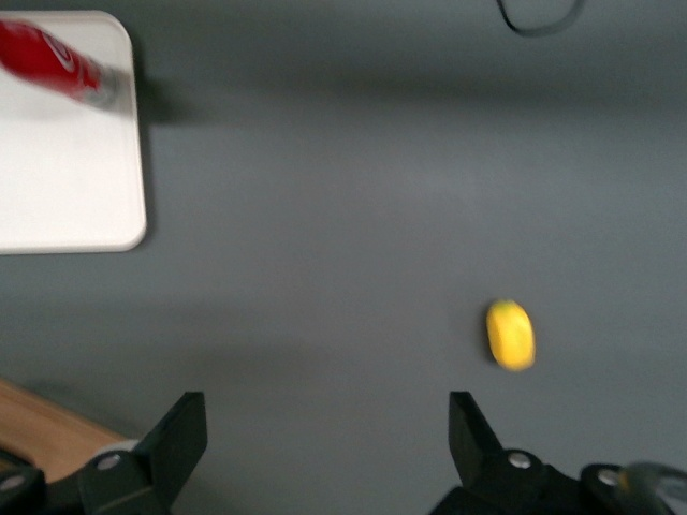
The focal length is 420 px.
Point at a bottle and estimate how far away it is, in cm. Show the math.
Position in the image: (34, 56)
Opposite edges: (43, 86), (64, 44)
Apparent span = √((64 - 43)² + (86 - 44)²) = 47 px
Physical span ≈ 4.5 cm
Distance = focal length × physical span / apparent span = 420 × 4.5 / 47 = 40.2 cm
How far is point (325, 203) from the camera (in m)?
0.51
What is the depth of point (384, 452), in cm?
55.6
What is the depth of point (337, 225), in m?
0.51
